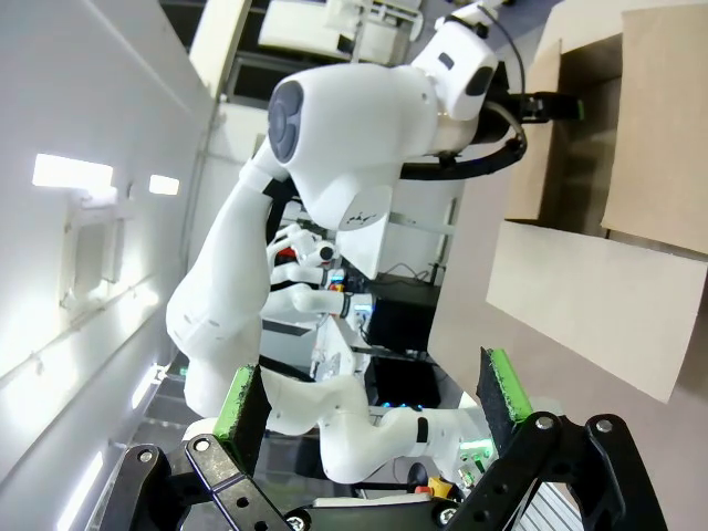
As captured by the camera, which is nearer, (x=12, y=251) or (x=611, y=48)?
(x=611, y=48)

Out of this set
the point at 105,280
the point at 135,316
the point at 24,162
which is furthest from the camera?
the point at 135,316

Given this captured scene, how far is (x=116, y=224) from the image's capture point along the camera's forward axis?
2.48m

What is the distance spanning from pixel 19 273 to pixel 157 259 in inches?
77.64

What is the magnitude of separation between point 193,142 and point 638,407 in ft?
13.83

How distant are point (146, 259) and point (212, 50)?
2.46 meters

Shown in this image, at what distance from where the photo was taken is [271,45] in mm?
4151

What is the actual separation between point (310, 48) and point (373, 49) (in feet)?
2.54

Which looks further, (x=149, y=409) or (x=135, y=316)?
(x=149, y=409)

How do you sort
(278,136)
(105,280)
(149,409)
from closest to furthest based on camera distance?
(278,136) → (105,280) → (149,409)

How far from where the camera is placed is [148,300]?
329.0 centimetres

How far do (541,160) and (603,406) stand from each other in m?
0.32

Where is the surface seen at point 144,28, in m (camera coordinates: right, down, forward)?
(-1.468, -1.719, 2.171)

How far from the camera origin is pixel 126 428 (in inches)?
115.28

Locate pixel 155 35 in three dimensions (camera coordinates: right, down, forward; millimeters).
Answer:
(-1480, -1773, 2370)

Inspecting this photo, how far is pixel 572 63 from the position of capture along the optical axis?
18.01 inches

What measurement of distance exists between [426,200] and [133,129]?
223.9cm

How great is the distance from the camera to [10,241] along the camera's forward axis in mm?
1358

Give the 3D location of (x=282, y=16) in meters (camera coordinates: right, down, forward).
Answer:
(-0.856, -3.072, 4.061)

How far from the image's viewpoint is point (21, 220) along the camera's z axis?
4.684 feet

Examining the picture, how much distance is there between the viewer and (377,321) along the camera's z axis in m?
1.82

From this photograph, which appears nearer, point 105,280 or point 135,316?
point 105,280

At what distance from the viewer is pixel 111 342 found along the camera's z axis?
2.58 meters
